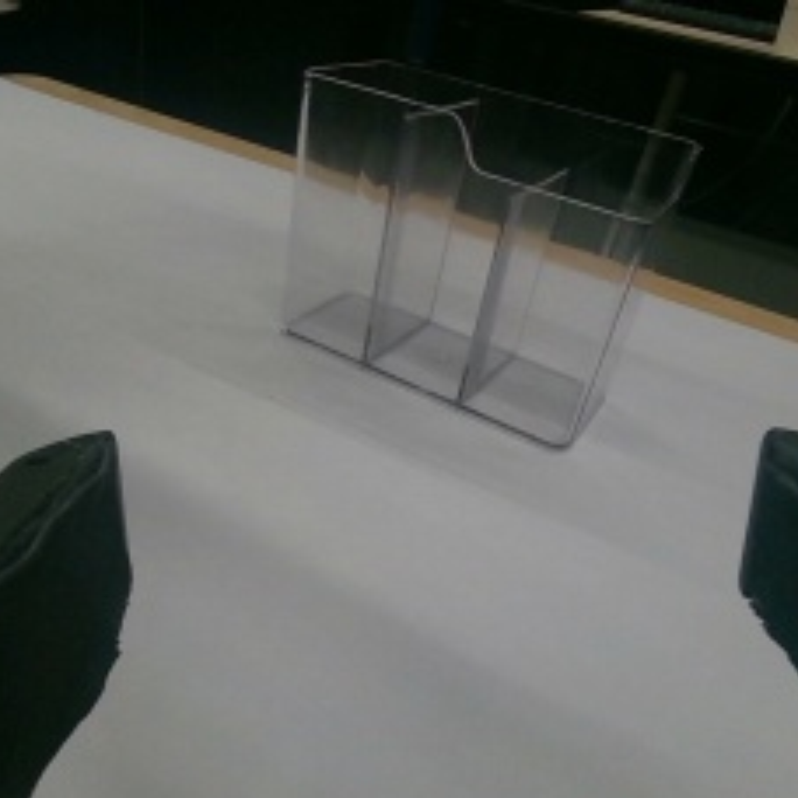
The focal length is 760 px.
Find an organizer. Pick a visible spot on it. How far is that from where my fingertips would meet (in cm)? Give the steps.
Where the fingertips would meet: pixel (426, 464), depth ~ 11.2 cm
Organizer: pixel (484, 197), depth ~ 24.4 cm
Forward = object depth - fingertip depth = 24.4 - 11.2 = 13.2 cm
Right of the fingertips ~ 2.9 cm
Down from the fingertips ~ -7.8 cm
Total distance = sqrt(forward**2 + right**2 + down**2) = sqrt(13.2**2 + 2.9**2 + (-7.8)**2) = 15.6 cm
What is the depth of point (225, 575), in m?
0.200
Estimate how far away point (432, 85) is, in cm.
29.5
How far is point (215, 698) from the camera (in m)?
0.170
